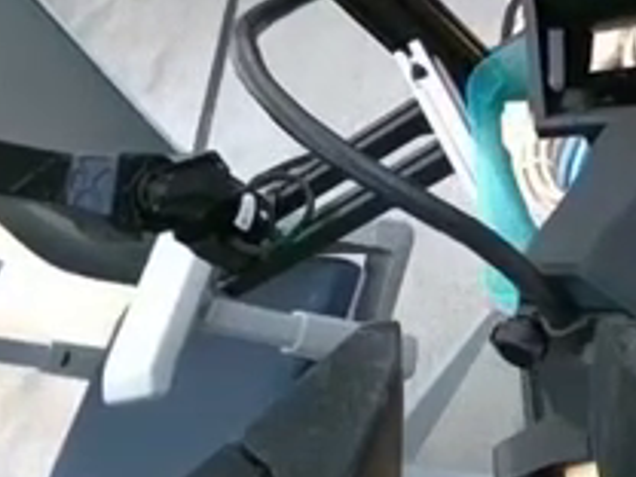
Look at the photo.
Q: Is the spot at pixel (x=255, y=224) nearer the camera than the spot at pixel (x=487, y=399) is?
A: yes
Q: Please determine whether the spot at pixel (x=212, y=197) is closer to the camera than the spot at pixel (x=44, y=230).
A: yes
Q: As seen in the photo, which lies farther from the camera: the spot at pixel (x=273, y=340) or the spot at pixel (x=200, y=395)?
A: In terms of distance to the camera, between the spot at pixel (x=273, y=340) and the spot at pixel (x=200, y=395) the larger belongs to the spot at pixel (x=200, y=395).
